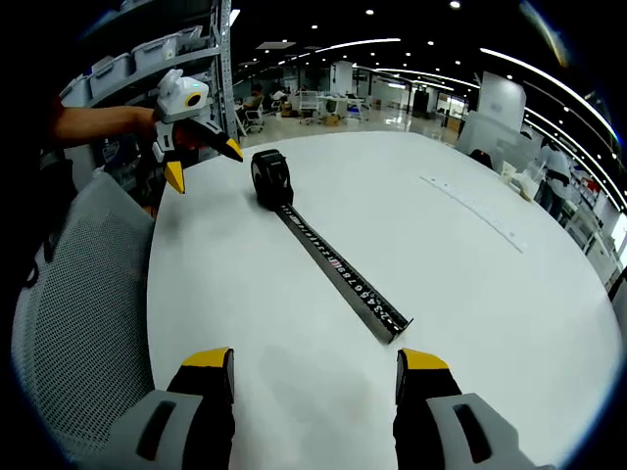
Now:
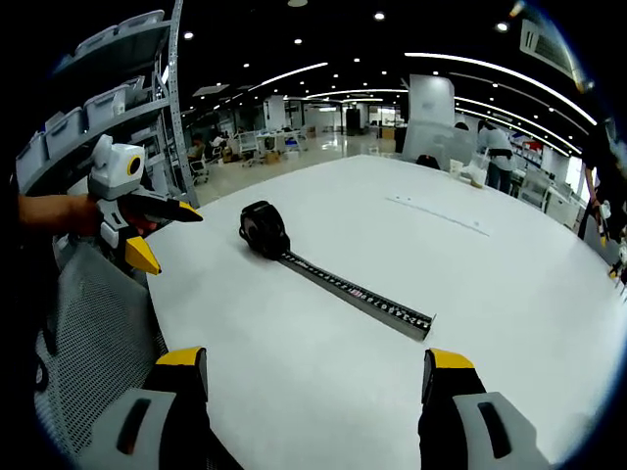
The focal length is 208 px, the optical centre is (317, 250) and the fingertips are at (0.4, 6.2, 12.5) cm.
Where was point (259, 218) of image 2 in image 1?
[264, 165]
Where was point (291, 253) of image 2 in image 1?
[291, 207]
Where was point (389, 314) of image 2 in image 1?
[360, 299]
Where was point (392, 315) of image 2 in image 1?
[362, 301]
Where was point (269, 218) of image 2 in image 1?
[275, 167]
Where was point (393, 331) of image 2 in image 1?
[358, 319]
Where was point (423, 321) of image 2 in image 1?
[395, 323]
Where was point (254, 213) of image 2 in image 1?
[260, 160]
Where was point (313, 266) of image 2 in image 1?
[305, 224]
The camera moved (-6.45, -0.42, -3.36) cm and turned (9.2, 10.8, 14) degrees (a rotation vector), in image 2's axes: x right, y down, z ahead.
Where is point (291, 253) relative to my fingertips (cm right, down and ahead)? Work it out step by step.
In image 1: (291, 207)
Lens distortion: small
Corrected for the turn = (291, 207) rotated by (-9.2, -10.8, -14) degrees = (245, 252)
Parallax in x = 245 - 291 = -46 px
Pixels from centre = 245 - 317 = -72 px
Depth = (focal length × move right - pixels from centre × move ahead) / parallax = (208 × (-6.45) - (-72) × (-3.36)) / (-46) = (-1341.6 - 241.92) / (-46) = -1583.52 / (-46) = 34.4 cm
Right of the camera = (x - centre x) × depth / focal length = (291 - 317) × 34.4 / 208 = -4.3 cm
Down from the camera = (y - centre y) × depth / focal length = (253 - 250) × 34.4 / 208 = 0.5 cm
Offset = (right, down, depth) - fingertips = (-4.3, 0.5, 34.4) - (0.4, 6.2, 12.5) = (-4.7, -5.7, 21.9) cm
Would the fingertips close on that exact spot? no
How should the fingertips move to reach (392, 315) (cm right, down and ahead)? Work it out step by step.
In image 1: (362, 301)
Lens distortion: too large to triangulate
Estimated depth ≈ 22.1 cm
Right of the camera ≈ 8.7 cm
Down from the camera ≈ 7.6 cm
Offset = (right, down, depth) - fingertips = (8.7, 7.6, 22.1) - (0.4, 6.2, 12.5) = (8.3, 1.4, 9.6) cm
Would the fingertips close on that exact spot? no
